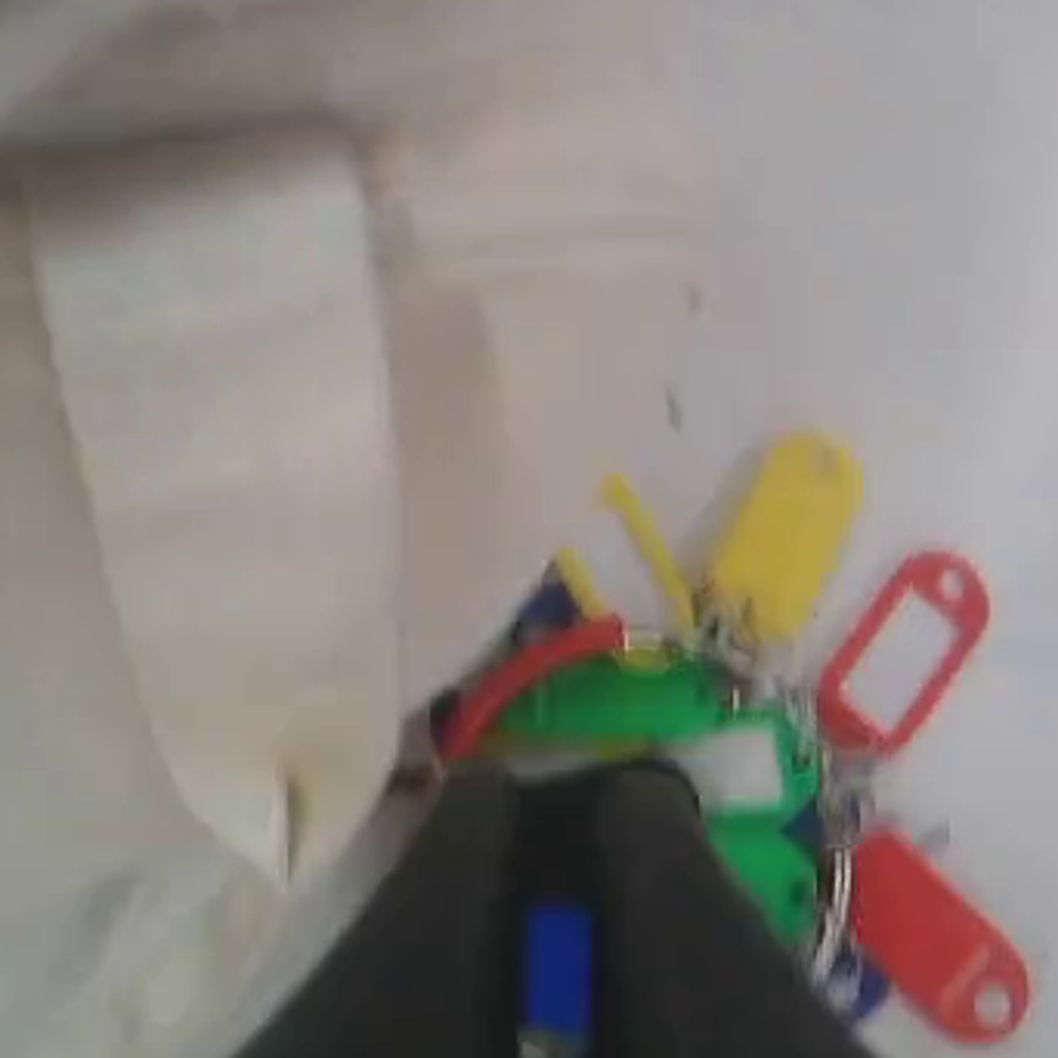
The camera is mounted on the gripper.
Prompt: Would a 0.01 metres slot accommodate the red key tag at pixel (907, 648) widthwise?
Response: no

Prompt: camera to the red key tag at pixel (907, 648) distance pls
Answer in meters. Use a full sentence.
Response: Measured from the camera, the red key tag at pixel (907, 648) is 0.338 metres away.

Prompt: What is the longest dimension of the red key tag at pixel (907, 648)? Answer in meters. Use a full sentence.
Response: From one end to the other, the red key tag at pixel (907, 648) is roughly 0.051 metres.

